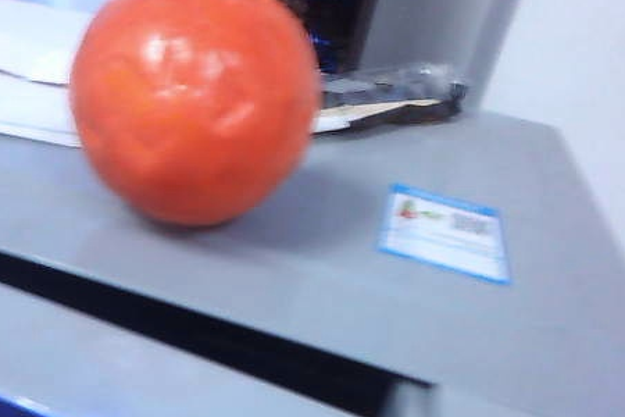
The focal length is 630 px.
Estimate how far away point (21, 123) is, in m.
0.255
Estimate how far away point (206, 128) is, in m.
0.166
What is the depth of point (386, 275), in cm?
20.7
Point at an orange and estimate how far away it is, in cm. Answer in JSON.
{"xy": [196, 70], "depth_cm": 16.3}
